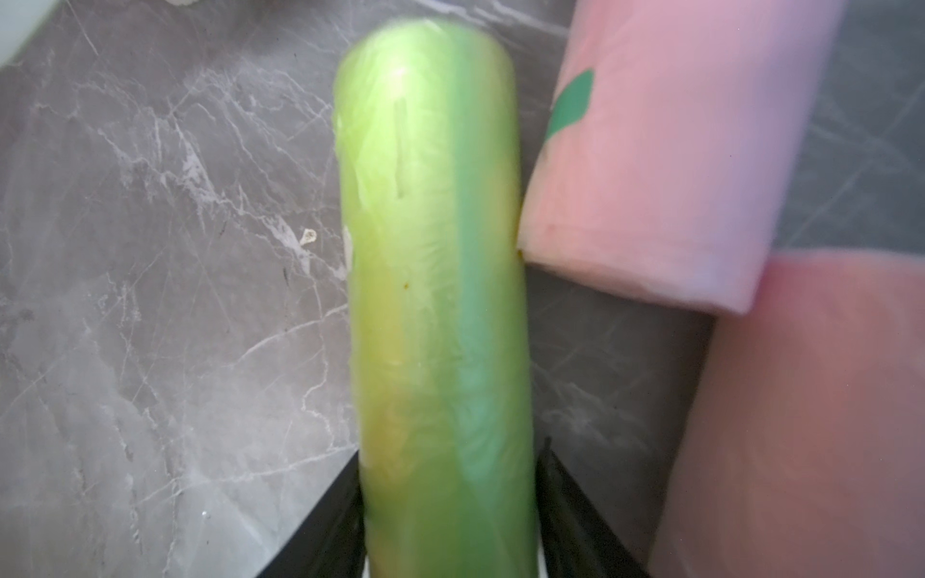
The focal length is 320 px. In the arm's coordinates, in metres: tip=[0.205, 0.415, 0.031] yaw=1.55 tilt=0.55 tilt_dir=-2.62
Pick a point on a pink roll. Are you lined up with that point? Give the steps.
Pink roll: pixel (665, 165)
Spot straight below the gripper: (454, 467)
Error right in the picture ≈ 0.047 m
Error up in the picture ≈ 0.070 m
Picture right, in the arm's axes = (cos(yaw), sin(yaw)) = (cos(1.55), sin(1.55)) = (0.021, 1.000)
Picture up, in the arm's axes = (-sin(yaw), cos(yaw)) = (-1.000, 0.021)
Move = error right * picture right + error up * picture up = 0.047 * (0.021, 1.000) + 0.070 * (-1.000, 0.021) = (-0.069, 0.048) m
Goal = tip + move = (0.205, 0.415) + (-0.069, 0.048) = (0.136, 0.463) m
Length of the move = sqrt((-0.069)^2 + 0.048^2) = 0.084 m
Lined up (within 0.02 m)? 0.084 >= 0.02, so no
